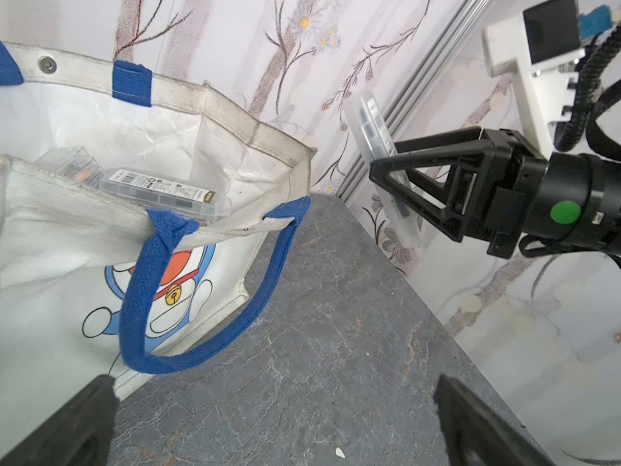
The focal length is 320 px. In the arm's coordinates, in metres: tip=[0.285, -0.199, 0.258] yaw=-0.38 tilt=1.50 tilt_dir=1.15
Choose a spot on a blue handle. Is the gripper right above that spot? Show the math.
Blue handle: pixel (146, 302)
Going straight down, the gripper lands: below the picture
Gap right in the picture ≈ -0.042 m
Gap up in the picture ≈ 0.076 m
Picture right, in the arm's axes = (cos(yaw), sin(yaw)) = (cos(-0.38), sin(-0.38)) = (0.929, -0.371)
Picture up, in the arm's axes = (-sin(yaw), cos(yaw)) = (0.371, 0.929)
Move = gap right × picture right + gap up × picture up = -0.042 × (0.929, -0.371) + 0.076 × (0.371, 0.929) = (-0.011, 0.086) m
New position = tip + move = (0.285, -0.199) + (-0.011, 0.086) = (0.274, -0.113) m
Length of the move = √((-0.011)² + 0.086²) = 0.087 m
Lined up (within 0.02 m)? 0.087 ≥ 0.02, so no
